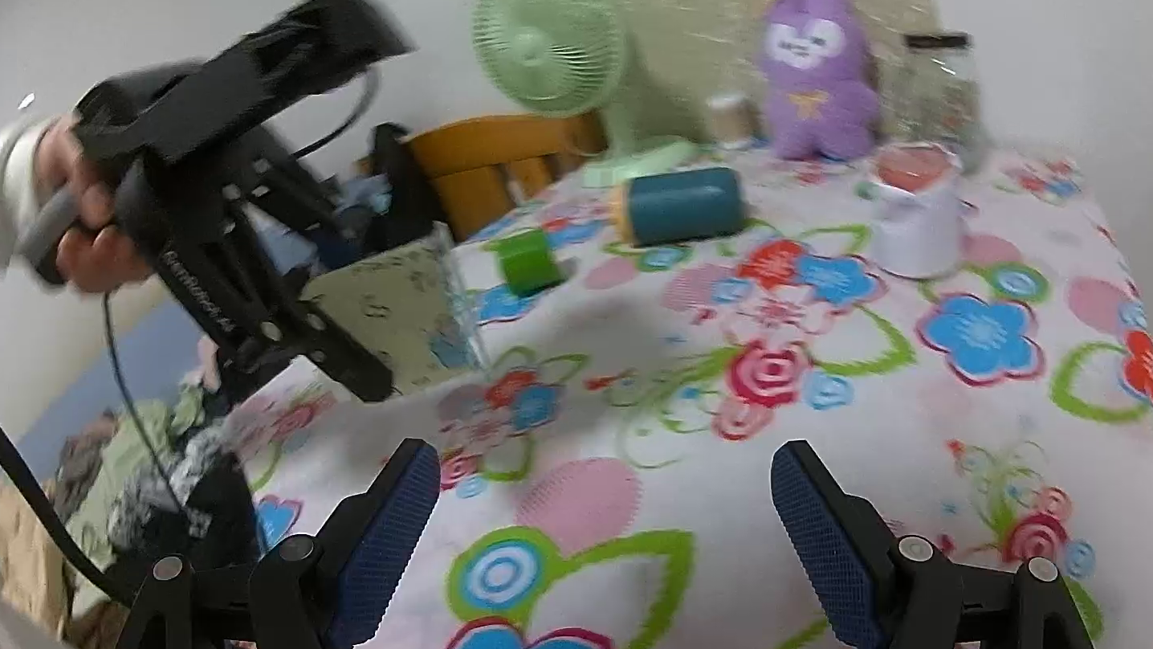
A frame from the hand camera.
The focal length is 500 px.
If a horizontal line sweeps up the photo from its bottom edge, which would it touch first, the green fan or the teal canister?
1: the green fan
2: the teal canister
2

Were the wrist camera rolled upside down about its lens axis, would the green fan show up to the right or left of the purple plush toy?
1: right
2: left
1

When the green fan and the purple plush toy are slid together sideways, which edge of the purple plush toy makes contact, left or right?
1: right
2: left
2

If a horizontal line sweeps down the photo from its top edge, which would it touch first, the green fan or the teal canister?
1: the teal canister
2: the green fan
2

